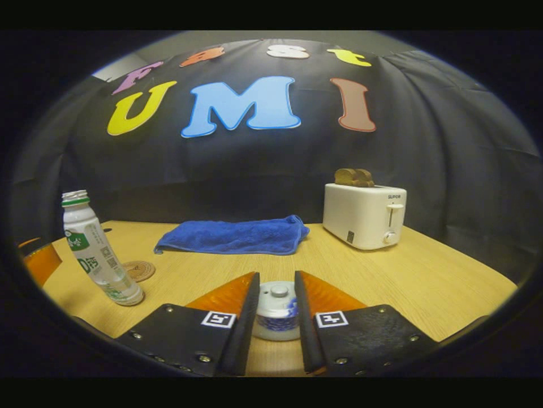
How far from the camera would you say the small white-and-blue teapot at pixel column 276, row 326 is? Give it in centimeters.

11cm

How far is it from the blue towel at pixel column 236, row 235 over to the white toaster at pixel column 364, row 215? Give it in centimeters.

30cm

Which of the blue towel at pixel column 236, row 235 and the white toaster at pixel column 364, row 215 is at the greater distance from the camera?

the blue towel

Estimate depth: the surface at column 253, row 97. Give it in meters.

0.44m

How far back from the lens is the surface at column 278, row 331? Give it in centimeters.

11cm

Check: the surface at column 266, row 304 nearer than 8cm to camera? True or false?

false

